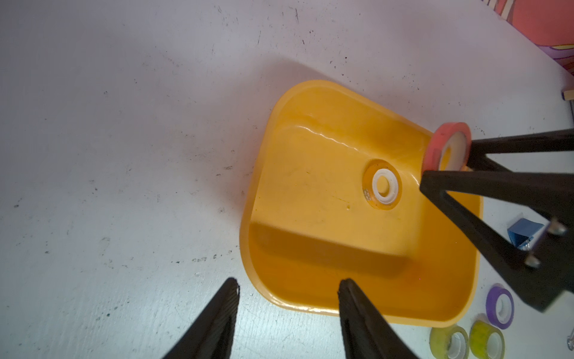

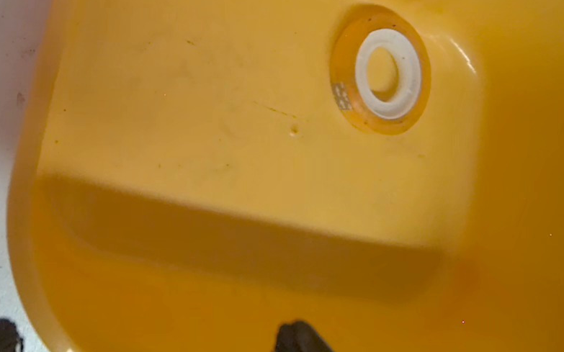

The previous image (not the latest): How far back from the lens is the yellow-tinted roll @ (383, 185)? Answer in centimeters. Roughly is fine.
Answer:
Looks like 25 cm.
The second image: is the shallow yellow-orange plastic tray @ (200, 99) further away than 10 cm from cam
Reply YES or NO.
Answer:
YES
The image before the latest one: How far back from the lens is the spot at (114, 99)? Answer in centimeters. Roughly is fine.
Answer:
Its depth is about 17 cm.
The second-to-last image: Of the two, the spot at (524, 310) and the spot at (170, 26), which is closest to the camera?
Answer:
The nearer one is the spot at (170, 26).
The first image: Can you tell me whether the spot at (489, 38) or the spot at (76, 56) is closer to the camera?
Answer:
The spot at (76, 56), by the look of it.
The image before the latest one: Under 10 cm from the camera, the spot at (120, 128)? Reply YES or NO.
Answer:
NO
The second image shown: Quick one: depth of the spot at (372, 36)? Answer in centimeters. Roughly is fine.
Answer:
Somewhere near 24 cm.
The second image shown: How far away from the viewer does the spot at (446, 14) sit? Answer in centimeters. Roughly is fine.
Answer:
26 cm or so.
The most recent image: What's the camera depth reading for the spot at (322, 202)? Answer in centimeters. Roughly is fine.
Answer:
25 cm or so.
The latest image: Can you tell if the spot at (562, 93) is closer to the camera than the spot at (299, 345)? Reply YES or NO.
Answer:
NO
